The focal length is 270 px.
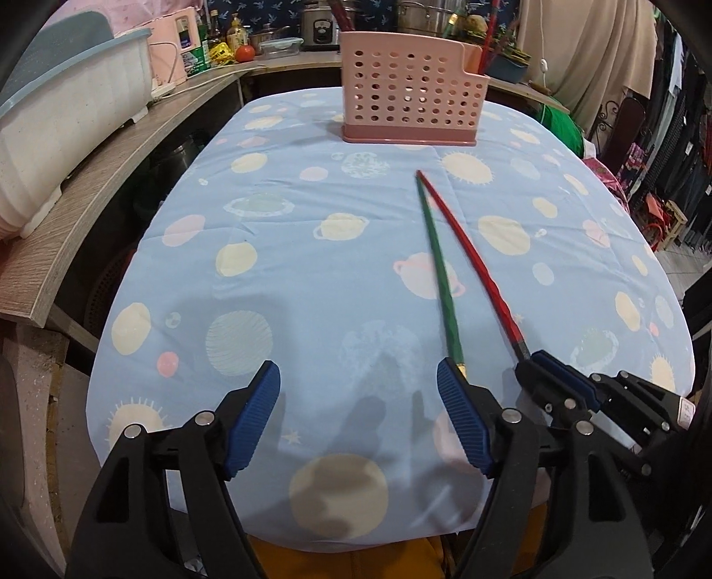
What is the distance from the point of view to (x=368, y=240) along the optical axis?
21.2 centimetres

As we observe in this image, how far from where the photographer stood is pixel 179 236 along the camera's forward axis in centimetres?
21.7

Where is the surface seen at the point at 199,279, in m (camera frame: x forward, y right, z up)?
(0.189, -0.123, 0.007)

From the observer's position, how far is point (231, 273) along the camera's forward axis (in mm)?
193

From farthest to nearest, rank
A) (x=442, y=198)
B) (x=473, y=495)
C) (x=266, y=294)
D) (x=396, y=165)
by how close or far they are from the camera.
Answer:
(x=396, y=165) > (x=442, y=198) > (x=266, y=294) > (x=473, y=495)

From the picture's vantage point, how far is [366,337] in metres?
0.167

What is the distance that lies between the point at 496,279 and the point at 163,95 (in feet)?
2.335

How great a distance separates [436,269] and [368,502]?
16.0cm

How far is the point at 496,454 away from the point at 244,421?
8.2 cm

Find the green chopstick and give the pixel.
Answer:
(438, 267)

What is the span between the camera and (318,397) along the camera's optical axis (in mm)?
145

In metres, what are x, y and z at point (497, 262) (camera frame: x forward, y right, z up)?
(0.201, 0.114, 0.022)

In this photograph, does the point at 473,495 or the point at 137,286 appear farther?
the point at 137,286

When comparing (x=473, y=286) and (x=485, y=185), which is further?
(x=485, y=185)

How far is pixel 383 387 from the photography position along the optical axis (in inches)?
5.86

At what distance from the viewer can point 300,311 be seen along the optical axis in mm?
176

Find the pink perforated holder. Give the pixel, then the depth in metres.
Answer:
[412, 96], 0.257 metres

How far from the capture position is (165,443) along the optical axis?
0.065m

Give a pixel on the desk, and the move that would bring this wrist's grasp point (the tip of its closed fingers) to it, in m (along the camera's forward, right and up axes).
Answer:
[312,267], offset (0.065, -0.032, 0.050)

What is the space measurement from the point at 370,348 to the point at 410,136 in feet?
0.897
